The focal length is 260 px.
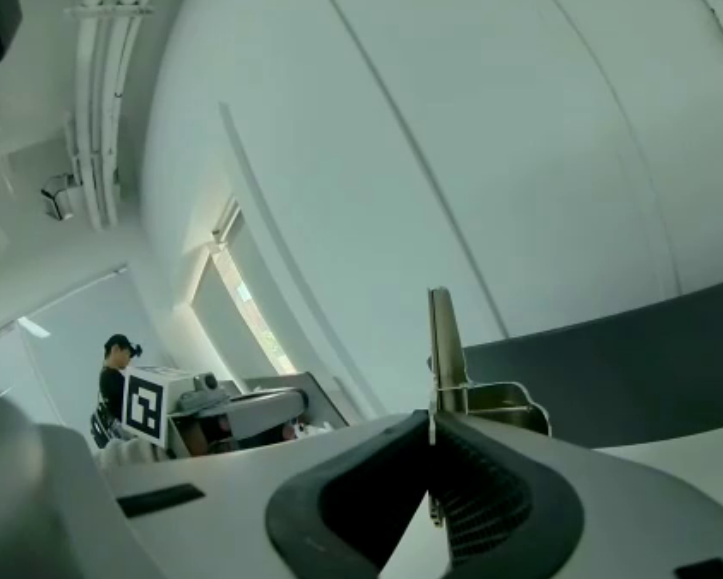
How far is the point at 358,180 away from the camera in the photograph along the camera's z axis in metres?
0.510

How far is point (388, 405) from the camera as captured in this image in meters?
0.760

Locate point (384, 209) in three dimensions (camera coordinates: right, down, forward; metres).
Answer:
(0.042, -0.156, 0.497)

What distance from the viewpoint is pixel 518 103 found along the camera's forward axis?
278 mm

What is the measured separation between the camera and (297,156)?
599 millimetres

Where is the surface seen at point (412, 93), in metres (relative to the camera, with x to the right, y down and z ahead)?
(0.070, -0.337, 0.374)

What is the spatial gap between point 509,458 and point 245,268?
4.960 feet

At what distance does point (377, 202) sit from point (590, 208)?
0.378 metres

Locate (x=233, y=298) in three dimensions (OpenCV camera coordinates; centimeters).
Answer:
(-82.2, 6.1, 166.6)

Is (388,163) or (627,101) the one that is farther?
(388,163)

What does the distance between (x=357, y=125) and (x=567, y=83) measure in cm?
37.7

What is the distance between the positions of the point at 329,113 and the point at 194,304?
2.521 metres

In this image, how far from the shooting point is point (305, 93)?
51.5cm

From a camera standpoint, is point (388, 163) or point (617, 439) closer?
point (617, 439)

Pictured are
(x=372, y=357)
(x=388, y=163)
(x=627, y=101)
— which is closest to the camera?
(x=627, y=101)

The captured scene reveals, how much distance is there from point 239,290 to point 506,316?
60.90 inches

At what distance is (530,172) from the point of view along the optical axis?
1.003ft

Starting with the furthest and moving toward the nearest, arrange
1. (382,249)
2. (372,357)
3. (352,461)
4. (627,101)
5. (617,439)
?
(372,357)
(382,249)
(617,439)
(627,101)
(352,461)

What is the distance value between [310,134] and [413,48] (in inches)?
11.43

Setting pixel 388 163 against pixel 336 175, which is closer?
pixel 388 163

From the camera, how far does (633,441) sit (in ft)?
0.708

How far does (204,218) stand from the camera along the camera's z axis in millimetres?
1256

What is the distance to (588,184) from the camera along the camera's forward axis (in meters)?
0.256
